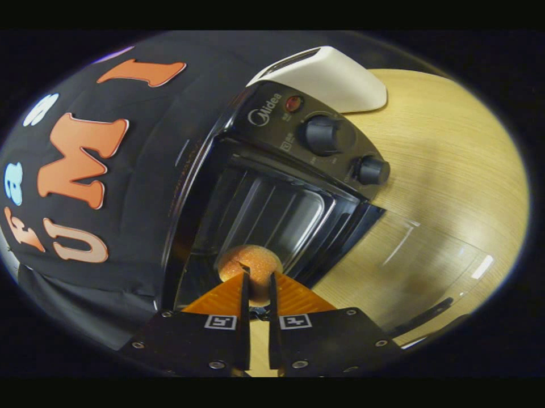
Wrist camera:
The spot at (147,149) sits 396 millimetres from the camera.
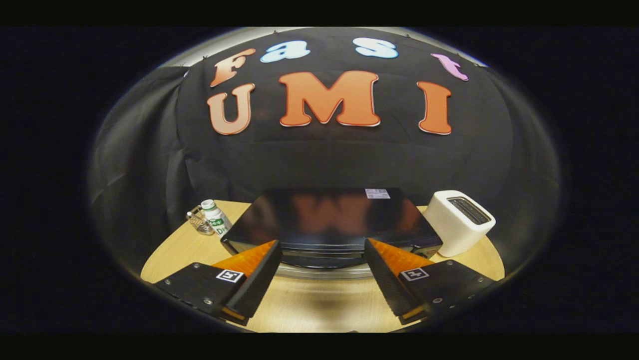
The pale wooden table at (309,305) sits 250 millimetres from the camera.
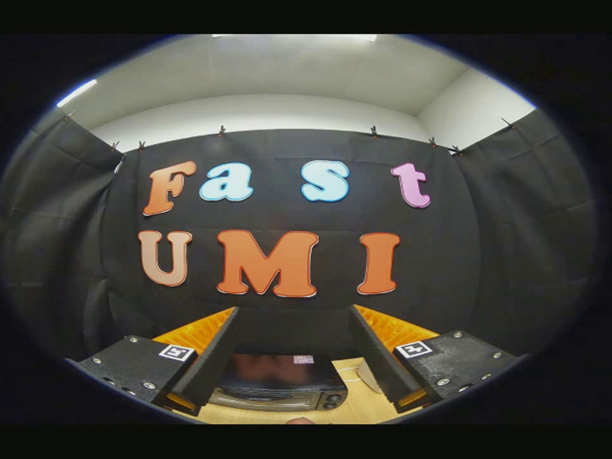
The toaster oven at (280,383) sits 376 millimetres from the camera.
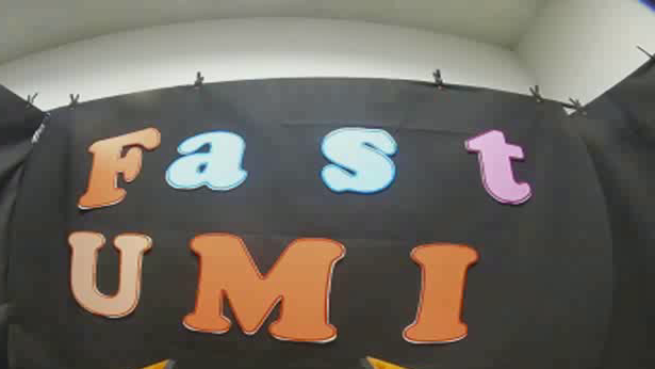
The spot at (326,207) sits 761 millimetres from the camera.
